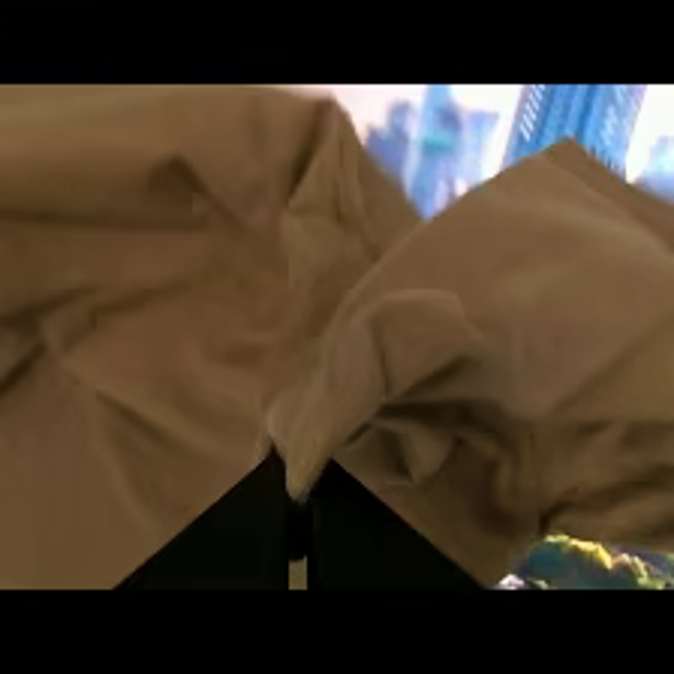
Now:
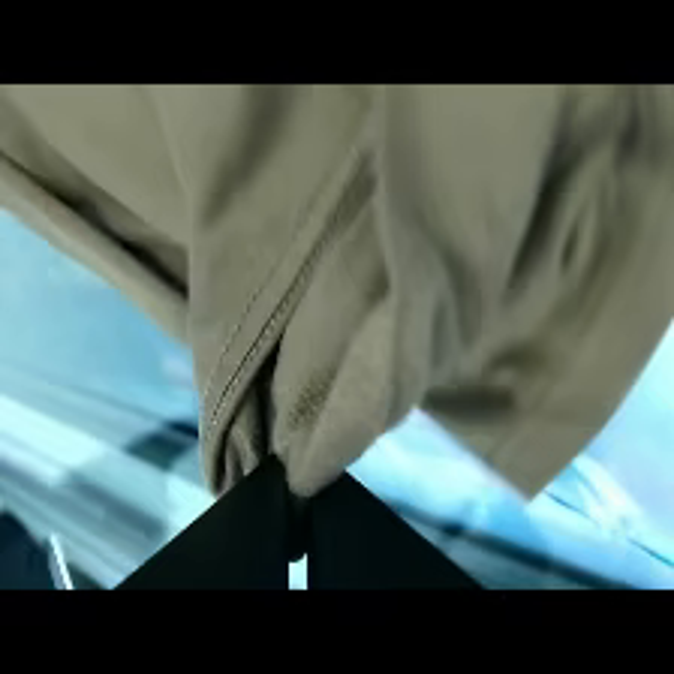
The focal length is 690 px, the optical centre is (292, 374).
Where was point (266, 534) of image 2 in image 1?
on the gripper
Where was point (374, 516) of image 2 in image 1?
on the gripper
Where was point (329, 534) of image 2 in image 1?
on the gripper
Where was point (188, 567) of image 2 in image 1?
on the gripper
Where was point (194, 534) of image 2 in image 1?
on the gripper
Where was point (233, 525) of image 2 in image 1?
on the gripper
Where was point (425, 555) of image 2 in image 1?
on the gripper
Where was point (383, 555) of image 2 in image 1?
on the gripper
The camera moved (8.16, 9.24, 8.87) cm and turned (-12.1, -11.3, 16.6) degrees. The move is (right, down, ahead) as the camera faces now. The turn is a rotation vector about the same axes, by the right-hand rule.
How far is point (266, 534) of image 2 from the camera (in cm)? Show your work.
In image 1: it moves with the camera, so can't triangulate
Depth ≈ 14.1 cm
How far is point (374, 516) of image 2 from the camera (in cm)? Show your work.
In image 1: it moves with the camera, so can't triangulate
Depth ≈ 15.0 cm
